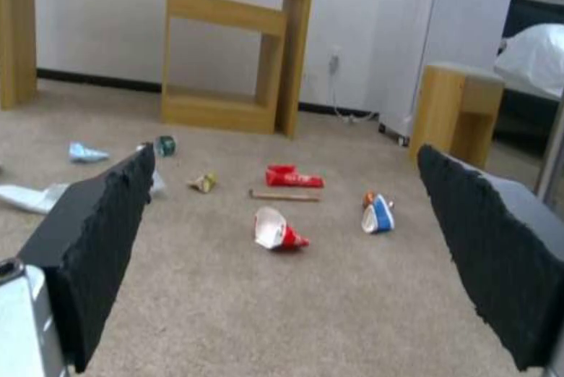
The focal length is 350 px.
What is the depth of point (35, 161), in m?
1.138
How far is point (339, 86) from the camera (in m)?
2.581
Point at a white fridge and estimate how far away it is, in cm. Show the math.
Position in the image: (453, 16)
Endpoints: (401, 18), (499, 44)
Apparent size = √((499 − 401)² + (44 − 18)²) = 101 px
Actual size ≈ 60.8 cm
Depth = focal length × actual size / apparent size = 350 × 60.8 / 101 = 210.7 cm
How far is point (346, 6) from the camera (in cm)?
246.6
